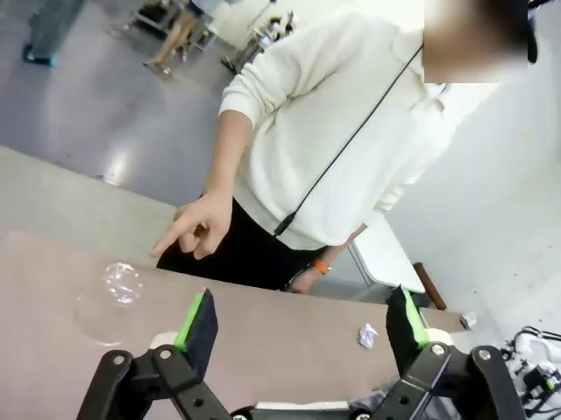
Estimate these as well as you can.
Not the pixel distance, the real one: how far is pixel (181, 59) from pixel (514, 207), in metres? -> 4.518 m
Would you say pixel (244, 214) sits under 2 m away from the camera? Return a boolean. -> true
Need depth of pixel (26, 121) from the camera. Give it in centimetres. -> 144.2 cm
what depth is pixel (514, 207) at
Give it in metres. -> 2.941 m
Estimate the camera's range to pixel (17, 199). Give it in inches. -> 44.9 in
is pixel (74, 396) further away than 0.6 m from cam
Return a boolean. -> false
